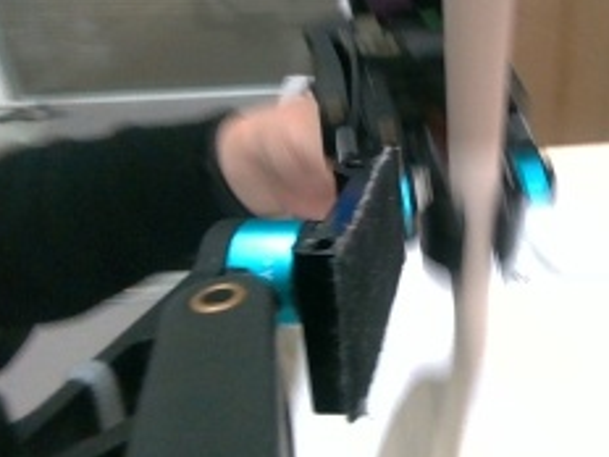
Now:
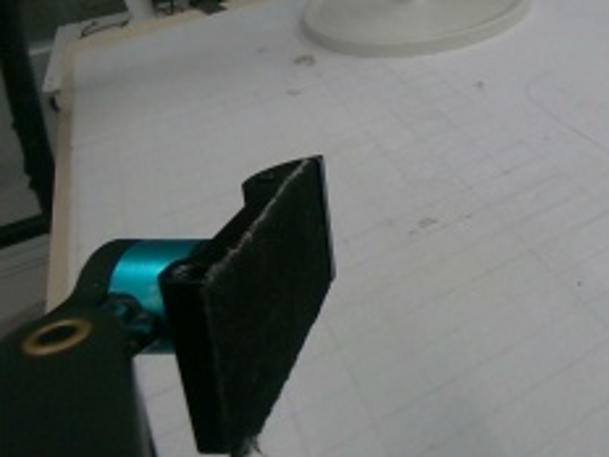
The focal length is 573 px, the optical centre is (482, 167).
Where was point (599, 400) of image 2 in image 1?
out of view
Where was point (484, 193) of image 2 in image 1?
out of view
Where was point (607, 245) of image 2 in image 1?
out of view
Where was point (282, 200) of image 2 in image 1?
on the gripper
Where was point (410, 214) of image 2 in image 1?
out of view
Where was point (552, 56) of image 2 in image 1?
out of view
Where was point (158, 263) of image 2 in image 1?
on the gripper
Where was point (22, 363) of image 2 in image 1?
on the gripper
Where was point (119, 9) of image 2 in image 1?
hidden
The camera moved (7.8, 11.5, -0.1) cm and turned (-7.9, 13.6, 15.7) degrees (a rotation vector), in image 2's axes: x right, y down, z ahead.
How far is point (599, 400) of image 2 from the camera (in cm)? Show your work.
Same point in image 1: out of view, so can't triangulate
Depth ≈ 20.2 cm
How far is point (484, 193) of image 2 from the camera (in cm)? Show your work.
Same point in image 1: out of view, so can't triangulate
Depth ≈ 30.4 cm
